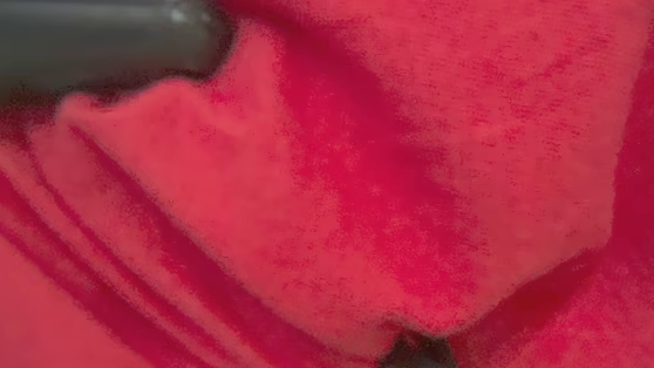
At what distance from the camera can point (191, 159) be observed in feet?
0.232

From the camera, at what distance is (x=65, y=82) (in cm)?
7.4

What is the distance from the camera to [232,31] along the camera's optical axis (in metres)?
0.083

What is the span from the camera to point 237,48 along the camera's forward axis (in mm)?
82

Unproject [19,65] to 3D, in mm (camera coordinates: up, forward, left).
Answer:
(14, 71, 35)

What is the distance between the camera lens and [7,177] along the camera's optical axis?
0.072 metres

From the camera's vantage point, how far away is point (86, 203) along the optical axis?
0.071 metres

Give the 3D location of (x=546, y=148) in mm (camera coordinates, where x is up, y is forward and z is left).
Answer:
(5, 77, -30)

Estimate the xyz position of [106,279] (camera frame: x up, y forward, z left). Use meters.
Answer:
(-0.012, 0.070, 0.026)

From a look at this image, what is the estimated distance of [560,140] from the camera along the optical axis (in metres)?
0.077

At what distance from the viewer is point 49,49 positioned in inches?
2.81

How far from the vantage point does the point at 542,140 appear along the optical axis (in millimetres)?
77

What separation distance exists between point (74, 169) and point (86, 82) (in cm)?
1.2
